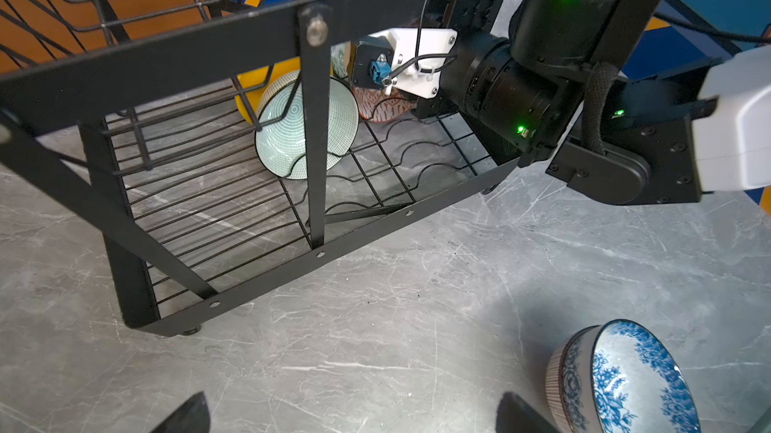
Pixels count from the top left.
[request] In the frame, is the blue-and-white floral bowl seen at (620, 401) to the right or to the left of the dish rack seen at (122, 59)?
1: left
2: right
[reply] 2
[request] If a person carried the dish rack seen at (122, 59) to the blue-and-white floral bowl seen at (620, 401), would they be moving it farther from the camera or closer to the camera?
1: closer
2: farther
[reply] 2
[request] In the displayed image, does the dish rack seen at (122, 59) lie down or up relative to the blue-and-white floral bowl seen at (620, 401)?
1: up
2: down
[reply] 1
